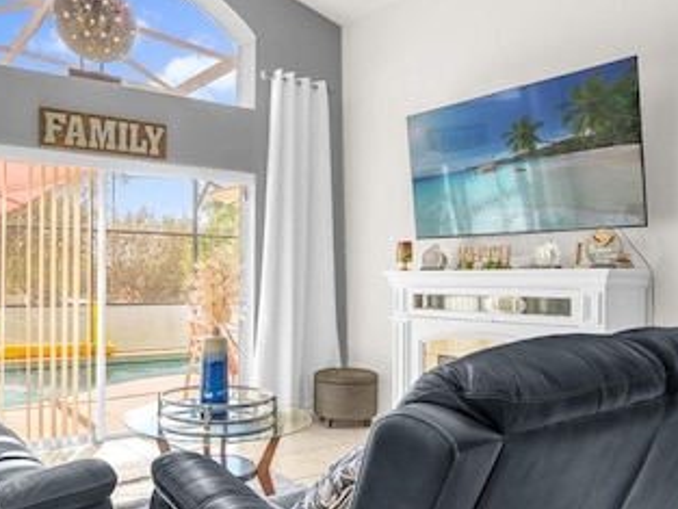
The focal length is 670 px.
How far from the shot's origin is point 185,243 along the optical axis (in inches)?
209

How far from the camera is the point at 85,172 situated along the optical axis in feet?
14.1

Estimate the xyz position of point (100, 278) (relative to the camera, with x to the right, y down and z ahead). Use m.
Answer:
(-1.58, 0.16, 4.25)

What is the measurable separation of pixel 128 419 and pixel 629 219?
2670mm

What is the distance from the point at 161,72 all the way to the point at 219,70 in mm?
547

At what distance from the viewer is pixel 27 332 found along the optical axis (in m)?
4.19

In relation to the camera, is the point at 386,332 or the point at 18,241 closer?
the point at 18,241

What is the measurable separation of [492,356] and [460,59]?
149 inches

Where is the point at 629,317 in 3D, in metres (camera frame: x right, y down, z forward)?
(1.44, 0.32, 3.61)

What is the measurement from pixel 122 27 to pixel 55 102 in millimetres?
628

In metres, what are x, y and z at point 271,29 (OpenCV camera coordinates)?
(-0.53, -1.69, 5.10)

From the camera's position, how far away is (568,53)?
13.4 feet

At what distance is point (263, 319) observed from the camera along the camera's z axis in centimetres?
483

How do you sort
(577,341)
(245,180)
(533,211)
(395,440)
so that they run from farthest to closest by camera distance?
1. (245,180)
2. (533,211)
3. (577,341)
4. (395,440)

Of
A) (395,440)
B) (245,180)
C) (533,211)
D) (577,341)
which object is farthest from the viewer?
(245,180)

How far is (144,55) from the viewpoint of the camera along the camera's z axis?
454cm

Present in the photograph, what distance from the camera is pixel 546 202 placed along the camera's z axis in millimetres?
3954

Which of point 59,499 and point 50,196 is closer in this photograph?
point 59,499

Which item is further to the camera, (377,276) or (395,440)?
(377,276)

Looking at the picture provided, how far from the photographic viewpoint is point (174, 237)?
5249mm

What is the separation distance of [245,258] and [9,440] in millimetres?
2715

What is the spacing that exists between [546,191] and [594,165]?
29cm

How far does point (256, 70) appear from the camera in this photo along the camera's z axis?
498 cm
